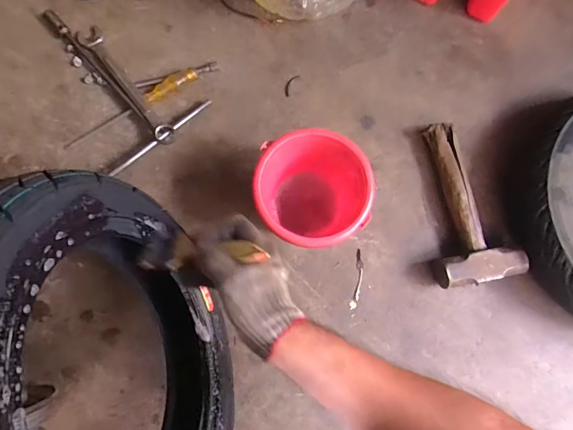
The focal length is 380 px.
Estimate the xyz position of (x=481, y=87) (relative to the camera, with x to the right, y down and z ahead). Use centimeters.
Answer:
(33.9, -22.2, 65.3)

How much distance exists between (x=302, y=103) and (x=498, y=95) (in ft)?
1.10

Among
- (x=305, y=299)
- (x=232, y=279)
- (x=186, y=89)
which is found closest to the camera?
(x=232, y=279)

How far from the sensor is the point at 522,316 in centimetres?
59.0

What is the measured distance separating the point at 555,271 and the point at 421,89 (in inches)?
13.96

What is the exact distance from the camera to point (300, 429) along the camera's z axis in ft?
1.79

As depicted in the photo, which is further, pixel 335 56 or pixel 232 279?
pixel 335 56

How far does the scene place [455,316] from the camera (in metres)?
0.58

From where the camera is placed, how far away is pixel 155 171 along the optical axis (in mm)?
601

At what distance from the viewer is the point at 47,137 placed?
23.91 inches

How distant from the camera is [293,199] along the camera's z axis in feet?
1.86

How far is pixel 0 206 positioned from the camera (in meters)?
0.26

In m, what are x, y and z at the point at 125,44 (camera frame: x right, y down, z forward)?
(-0.276, -0.292, 0.645)

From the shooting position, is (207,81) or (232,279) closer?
(232,279)

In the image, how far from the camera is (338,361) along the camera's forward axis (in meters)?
0.32

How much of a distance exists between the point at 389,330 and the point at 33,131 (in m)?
0.65

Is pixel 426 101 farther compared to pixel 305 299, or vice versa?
pixel 426 101

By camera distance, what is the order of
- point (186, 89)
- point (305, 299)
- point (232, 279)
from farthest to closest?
point (186, 89) → point (305, 299) → point (232, 279)

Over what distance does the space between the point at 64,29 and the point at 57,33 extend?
0.060 feet

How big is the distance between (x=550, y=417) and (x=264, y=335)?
0.51 metres

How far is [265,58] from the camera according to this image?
653 millimetres

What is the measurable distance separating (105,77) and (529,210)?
697 mm

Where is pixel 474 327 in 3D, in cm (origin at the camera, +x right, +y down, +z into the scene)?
(29.4, 17.6, 58.6)
